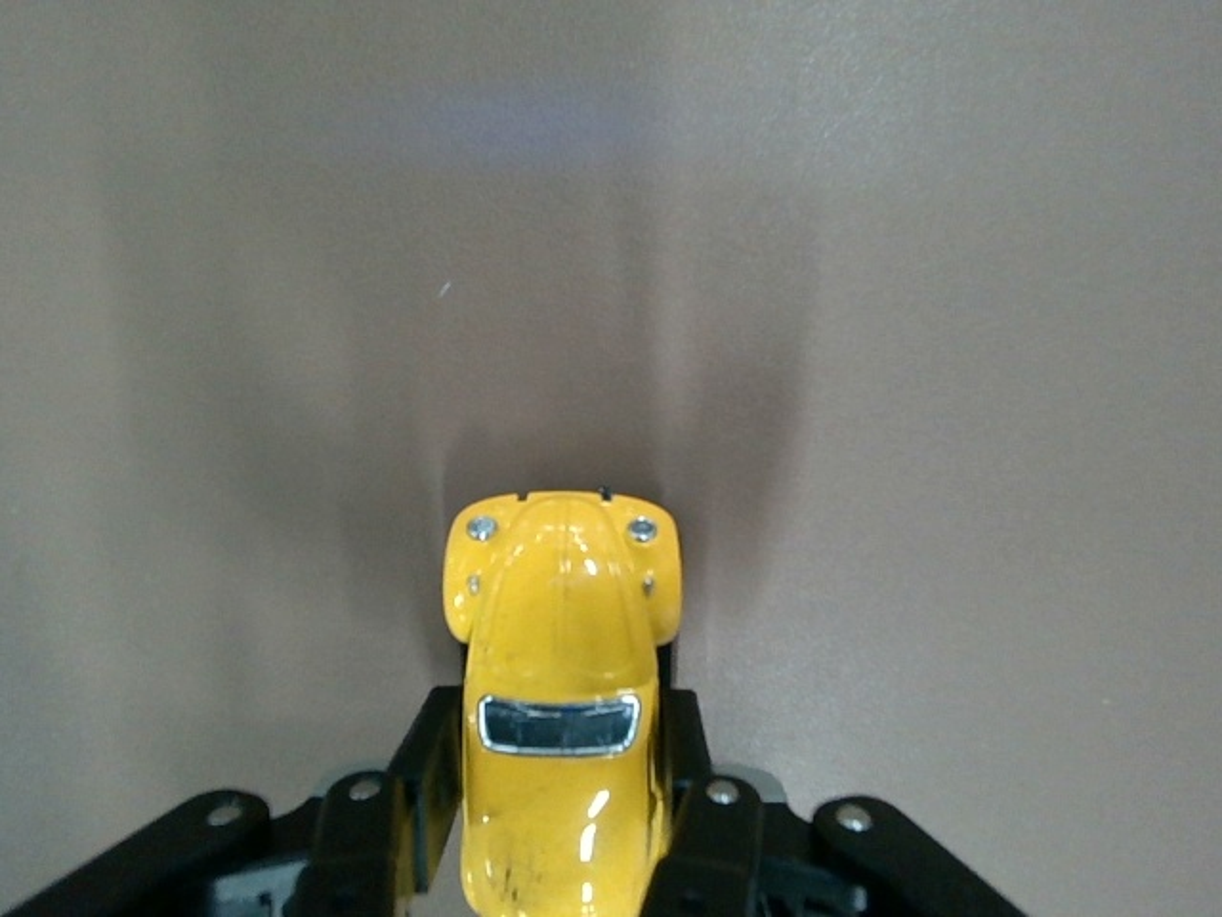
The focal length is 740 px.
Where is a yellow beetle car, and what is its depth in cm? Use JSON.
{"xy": [562, 577], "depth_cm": 13.3}
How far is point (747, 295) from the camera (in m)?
0.144
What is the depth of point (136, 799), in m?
0.175
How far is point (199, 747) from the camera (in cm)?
17.1
